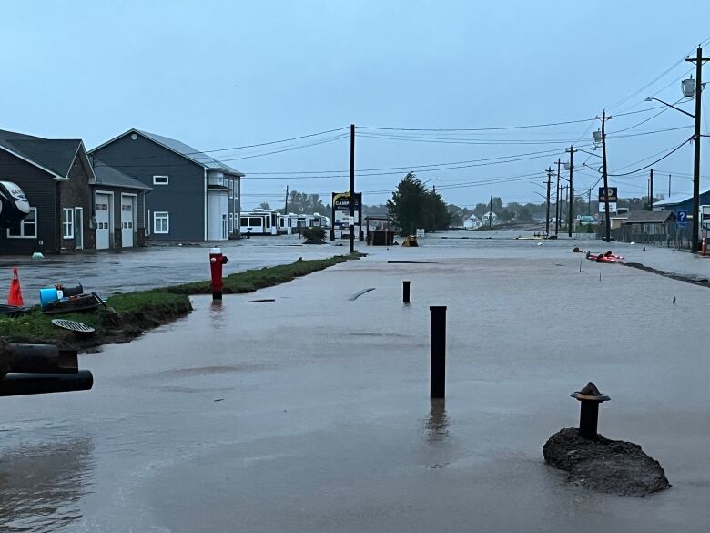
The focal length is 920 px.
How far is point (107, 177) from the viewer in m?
58.2

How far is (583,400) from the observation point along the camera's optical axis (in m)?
6.15

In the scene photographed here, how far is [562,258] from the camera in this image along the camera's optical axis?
4150 cm

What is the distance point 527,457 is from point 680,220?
56.9 m

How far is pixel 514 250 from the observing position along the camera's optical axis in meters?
54.4

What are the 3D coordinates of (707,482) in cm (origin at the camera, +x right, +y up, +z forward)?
(226, -138, 591)

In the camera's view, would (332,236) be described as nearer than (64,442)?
No

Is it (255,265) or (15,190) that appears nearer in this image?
(255,265)

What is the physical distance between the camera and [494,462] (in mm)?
6422

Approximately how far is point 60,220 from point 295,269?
2391cm

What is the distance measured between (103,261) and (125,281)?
569 inches

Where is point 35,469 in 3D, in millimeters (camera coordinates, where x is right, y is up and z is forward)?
(-2138, -1356, 6172)

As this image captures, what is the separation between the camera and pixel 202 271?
3077 cm

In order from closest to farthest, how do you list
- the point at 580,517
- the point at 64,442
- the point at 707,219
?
the point at 580,517, the point at 64,442, the point at 707,219

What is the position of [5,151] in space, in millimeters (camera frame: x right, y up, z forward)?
(-18033, 5925, 47719)

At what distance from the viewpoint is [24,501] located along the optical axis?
217 inches

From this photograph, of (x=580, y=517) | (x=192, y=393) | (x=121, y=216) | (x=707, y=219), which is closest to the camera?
(x=580, y=517)

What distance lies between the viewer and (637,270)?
103 feet

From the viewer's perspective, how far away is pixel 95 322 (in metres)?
12.5

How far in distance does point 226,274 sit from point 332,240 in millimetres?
49808

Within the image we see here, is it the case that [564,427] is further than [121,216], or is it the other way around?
[121,216]

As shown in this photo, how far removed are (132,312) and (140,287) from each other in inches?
350

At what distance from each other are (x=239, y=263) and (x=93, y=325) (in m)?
25.1
